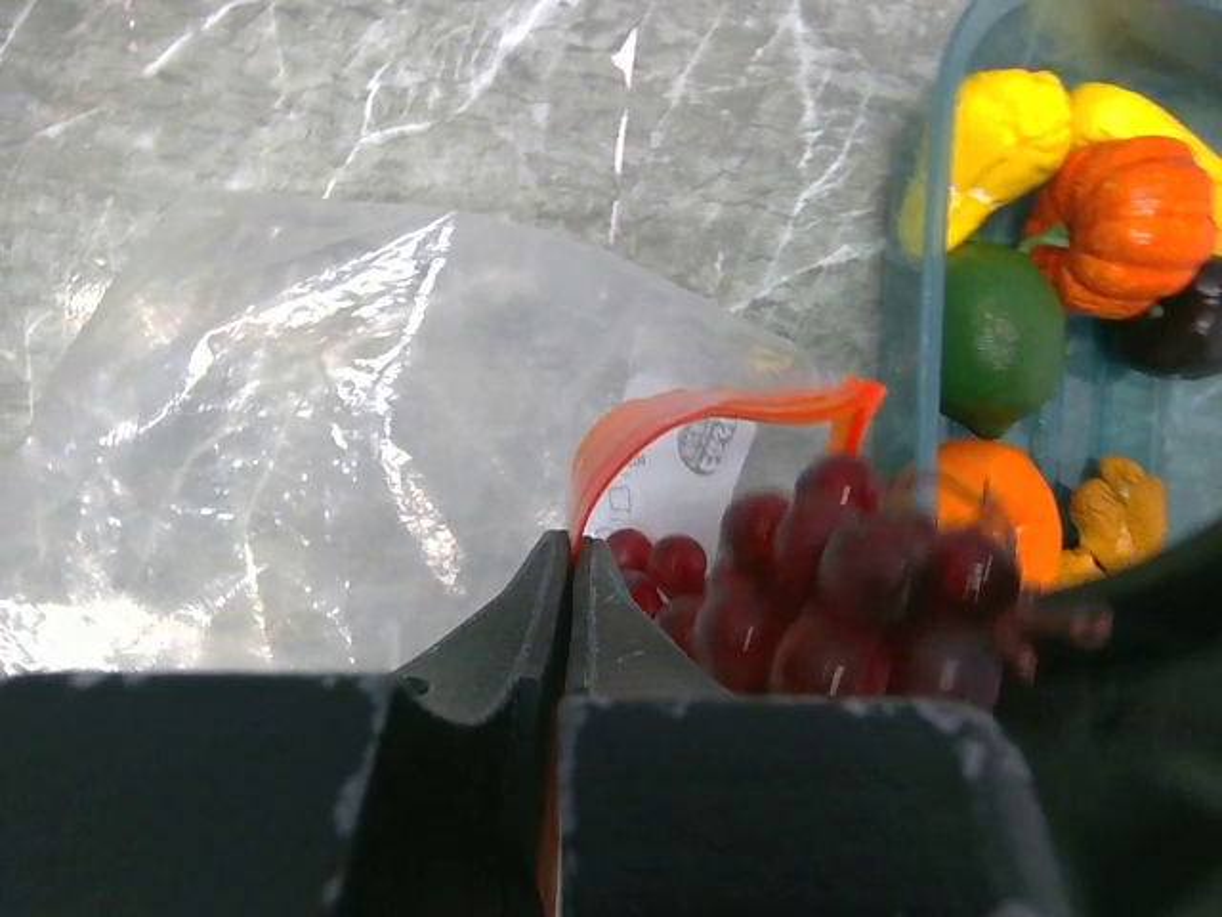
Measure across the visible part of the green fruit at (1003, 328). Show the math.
True size ≈ 8.4 cm
Endpoints: (1003, 247), (1003, 434)
Size in the image = 434 - 247 = 187 px
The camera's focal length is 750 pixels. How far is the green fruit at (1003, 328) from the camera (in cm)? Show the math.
Distance = focal length * true size / size in the image = 750 * 8.4 / 187 = 33.7 cm
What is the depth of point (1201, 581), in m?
0.14
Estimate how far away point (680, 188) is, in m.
0.34
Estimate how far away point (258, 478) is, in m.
0.31
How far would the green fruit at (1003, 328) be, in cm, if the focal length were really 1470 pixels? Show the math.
Distance = focal length * true size / size in the image = 1470 * 8.4 / 187 = 66.0 cm
